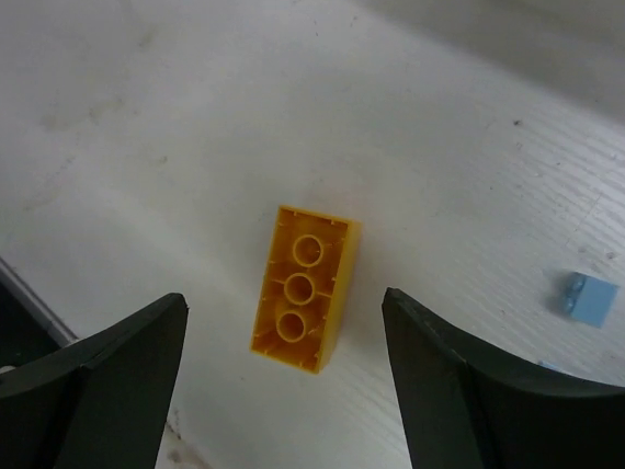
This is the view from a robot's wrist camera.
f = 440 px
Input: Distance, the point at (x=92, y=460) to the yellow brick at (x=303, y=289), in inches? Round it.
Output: 4 in
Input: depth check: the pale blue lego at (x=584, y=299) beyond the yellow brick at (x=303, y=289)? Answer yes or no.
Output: no
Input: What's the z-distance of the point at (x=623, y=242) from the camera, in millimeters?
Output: 158 mm
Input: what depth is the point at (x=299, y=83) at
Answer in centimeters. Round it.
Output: 20 cm
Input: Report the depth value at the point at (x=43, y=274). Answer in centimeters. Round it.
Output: 25 cm
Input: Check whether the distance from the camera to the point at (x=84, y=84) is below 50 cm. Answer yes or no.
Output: yes
